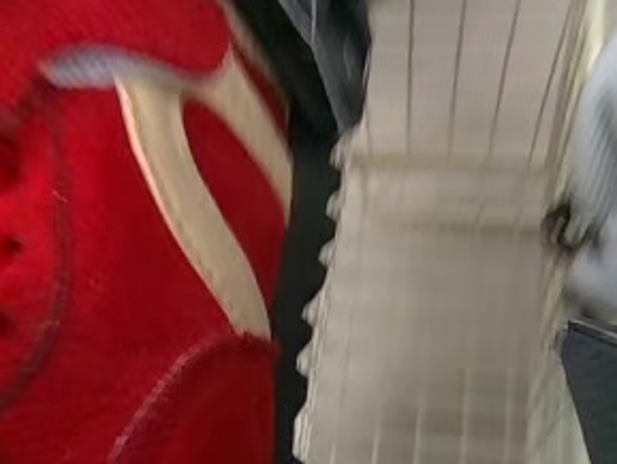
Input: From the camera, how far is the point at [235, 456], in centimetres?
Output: About 10.1 cm.
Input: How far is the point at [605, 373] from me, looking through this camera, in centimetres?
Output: About 9.7 cm.
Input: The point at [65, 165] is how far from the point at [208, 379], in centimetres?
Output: About 3.1 cm.
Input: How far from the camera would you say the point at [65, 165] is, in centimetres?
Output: About 9.8 cm.
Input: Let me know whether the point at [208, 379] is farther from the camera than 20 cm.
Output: No.
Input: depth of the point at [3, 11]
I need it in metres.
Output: About 0.101 m.
